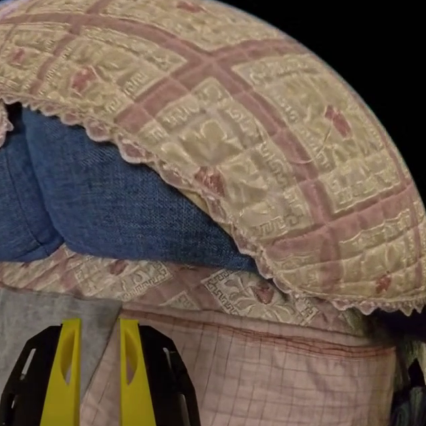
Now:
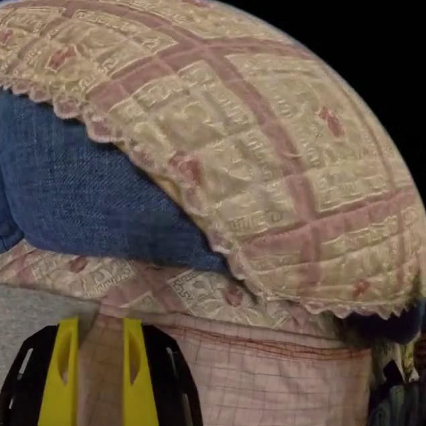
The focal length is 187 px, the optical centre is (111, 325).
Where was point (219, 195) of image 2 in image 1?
[241, 204]
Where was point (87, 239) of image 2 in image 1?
[125, 245]
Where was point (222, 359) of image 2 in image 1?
[252, 354]
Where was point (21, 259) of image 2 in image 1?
[63, 264]
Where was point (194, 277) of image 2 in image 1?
[227, 276]
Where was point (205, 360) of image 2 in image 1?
[236, 356]
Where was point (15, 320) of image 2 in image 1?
[62, 320]
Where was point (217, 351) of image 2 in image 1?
[248, 347]
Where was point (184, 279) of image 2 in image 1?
[217, 278]
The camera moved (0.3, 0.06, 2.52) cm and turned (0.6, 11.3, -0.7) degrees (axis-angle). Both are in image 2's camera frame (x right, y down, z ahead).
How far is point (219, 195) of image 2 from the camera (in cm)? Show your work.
Match in image 1: (241, 204)
Lens distortion: too large to triangulate
Depth by eye ≈ 10.9 cm
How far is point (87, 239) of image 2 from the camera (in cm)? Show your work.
Match in image 1: (125, 245)
Lens distortion: too large to triangulate
Depth by eye ≈ 21.3 cm
